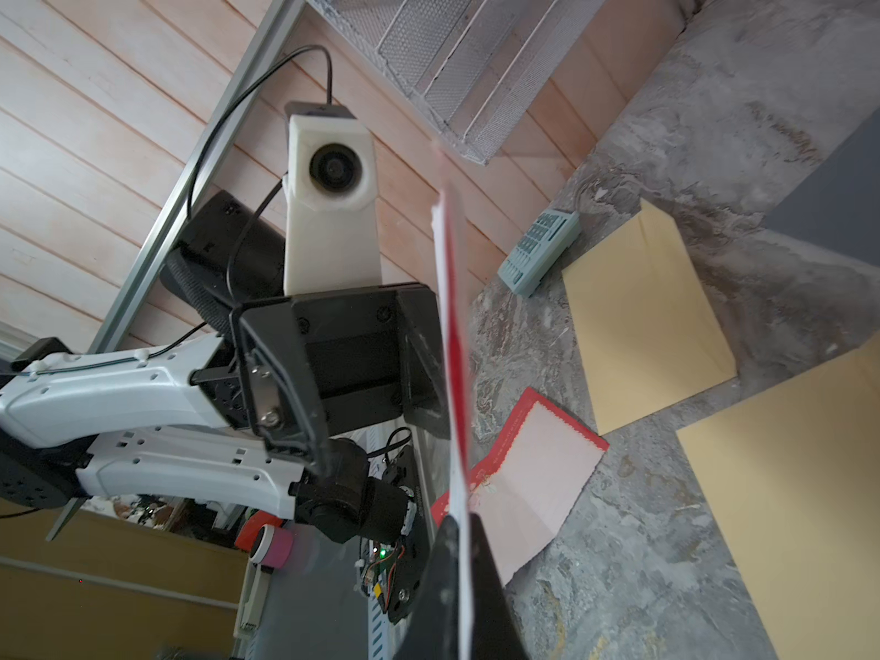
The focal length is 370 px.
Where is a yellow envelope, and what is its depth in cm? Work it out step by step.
Position in the image: (655, 351)
Edge pixels: (577, 337), (699, 283)
Size in pixels = sqrt((699 - 577)^2 + (337 - 283)^2) = 133 px
True size: about 12.0 cm
Distance from the camera = focal length * true size / size in pixels = 370 * 12.0 / 133 = 33.4 cm
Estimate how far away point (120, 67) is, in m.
0.467
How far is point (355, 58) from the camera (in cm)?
51.7
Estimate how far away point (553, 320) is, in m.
0.443
